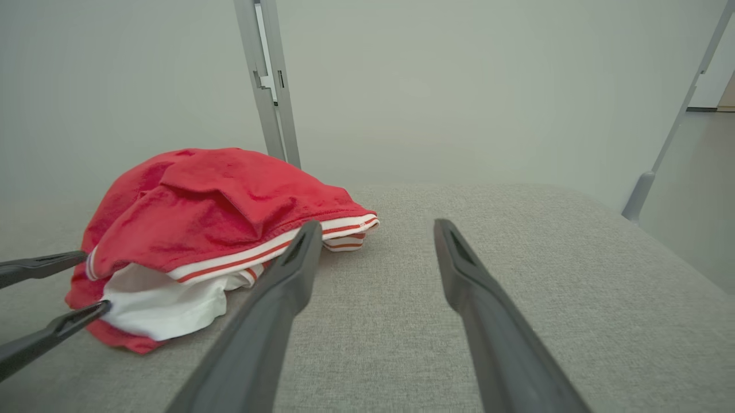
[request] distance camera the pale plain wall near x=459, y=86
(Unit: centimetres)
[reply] 63.7 cm
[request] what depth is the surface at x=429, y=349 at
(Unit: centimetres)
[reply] 19.6 cm
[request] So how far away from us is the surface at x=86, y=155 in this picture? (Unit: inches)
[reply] 28.6 in
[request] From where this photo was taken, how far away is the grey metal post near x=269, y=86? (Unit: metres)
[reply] 0.643 m
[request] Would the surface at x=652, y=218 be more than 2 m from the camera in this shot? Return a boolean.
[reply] false
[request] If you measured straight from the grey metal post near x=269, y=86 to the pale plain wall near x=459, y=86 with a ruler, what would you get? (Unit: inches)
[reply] 16.9 in
